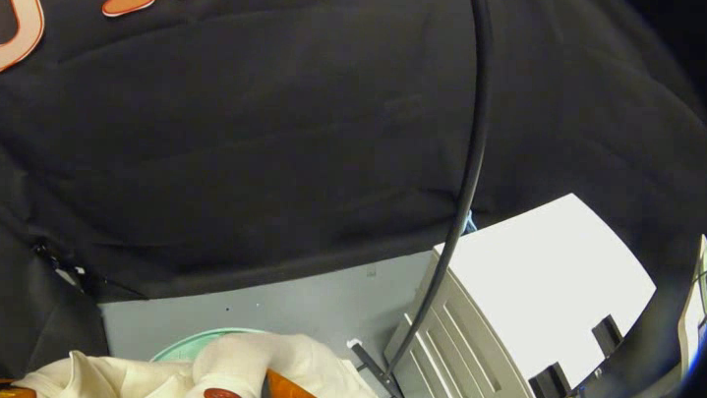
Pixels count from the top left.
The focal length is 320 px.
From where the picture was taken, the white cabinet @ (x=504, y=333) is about 0.423 m away.
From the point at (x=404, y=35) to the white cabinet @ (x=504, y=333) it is 0.875 m.
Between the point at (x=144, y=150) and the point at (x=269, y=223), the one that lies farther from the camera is the point at (x=269, y=223).
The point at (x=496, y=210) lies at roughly 1.456 m from the camera.
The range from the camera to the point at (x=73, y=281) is 0.789 m.
